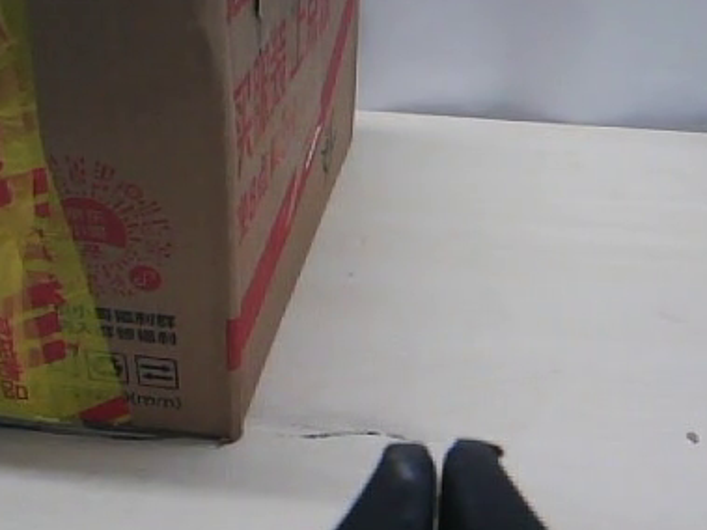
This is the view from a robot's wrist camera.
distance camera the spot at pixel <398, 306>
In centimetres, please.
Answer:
47.9 centimeters.
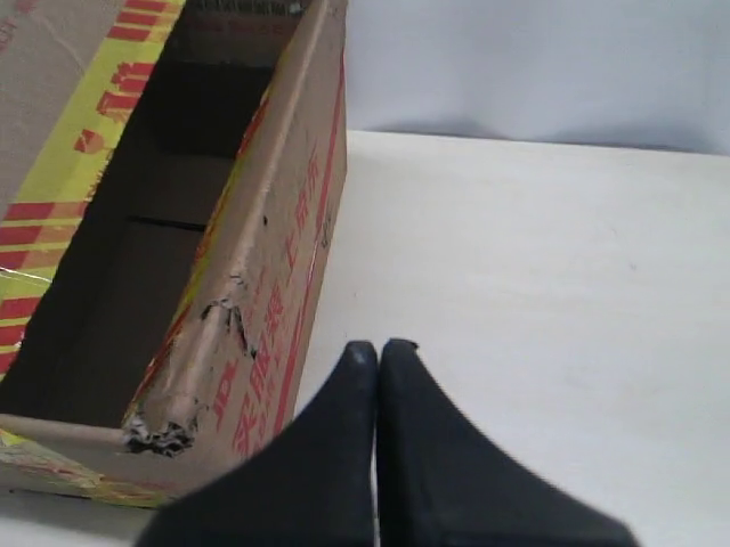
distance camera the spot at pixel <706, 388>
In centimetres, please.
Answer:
40.6 centimeters.
